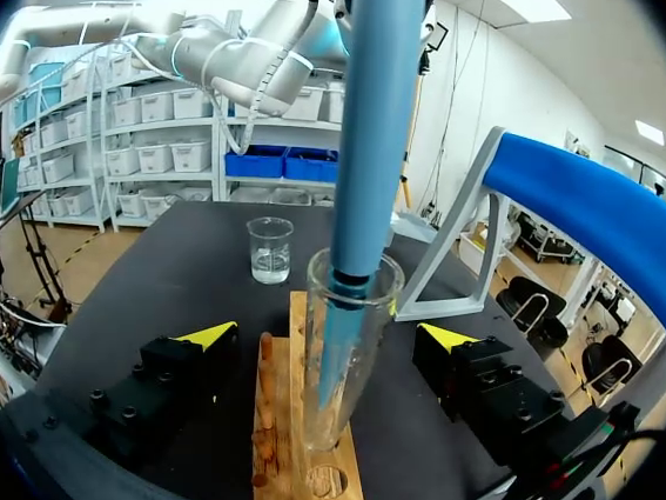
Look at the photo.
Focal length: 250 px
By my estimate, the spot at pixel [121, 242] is 1.56 m from the camera.
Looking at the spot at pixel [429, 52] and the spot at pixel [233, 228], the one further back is the spot at pixel [429, 52].
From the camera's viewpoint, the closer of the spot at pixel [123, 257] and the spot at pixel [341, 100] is the spot at pixel [123, 257].
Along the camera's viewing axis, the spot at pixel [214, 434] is 0.16 m out.
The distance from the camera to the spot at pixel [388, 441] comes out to 0.18 m.
